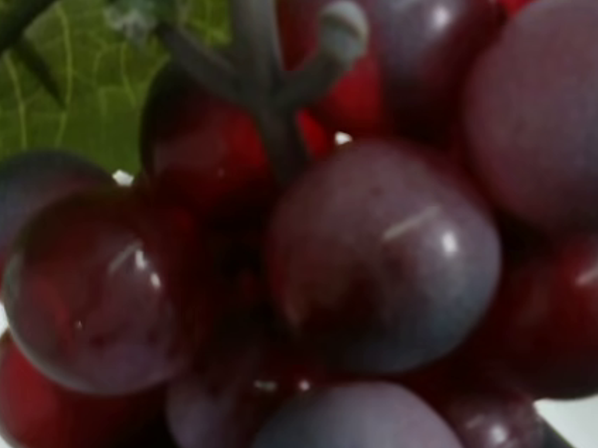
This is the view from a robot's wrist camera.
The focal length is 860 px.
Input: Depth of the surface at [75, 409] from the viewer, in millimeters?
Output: 95 millimeters
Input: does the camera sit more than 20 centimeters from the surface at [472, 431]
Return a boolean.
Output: false
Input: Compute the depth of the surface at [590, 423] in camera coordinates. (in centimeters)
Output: 47.9 centimeters
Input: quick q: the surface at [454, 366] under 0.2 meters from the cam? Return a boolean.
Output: true
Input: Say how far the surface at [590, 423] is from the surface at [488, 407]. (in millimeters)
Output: 424 millimeters
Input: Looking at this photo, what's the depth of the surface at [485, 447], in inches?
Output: 3.5 inches
